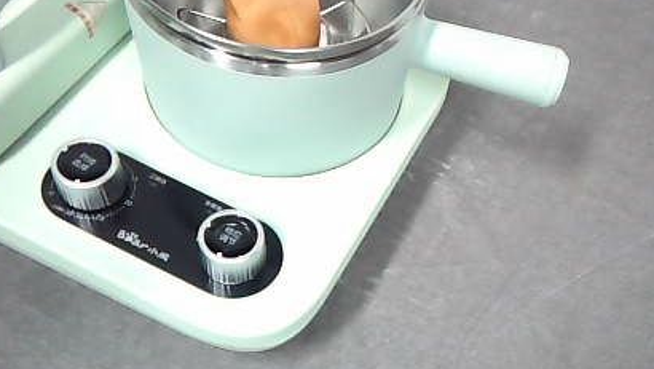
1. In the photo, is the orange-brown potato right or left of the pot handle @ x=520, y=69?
left
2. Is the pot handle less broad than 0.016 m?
no
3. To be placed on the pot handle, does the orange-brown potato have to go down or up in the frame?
down
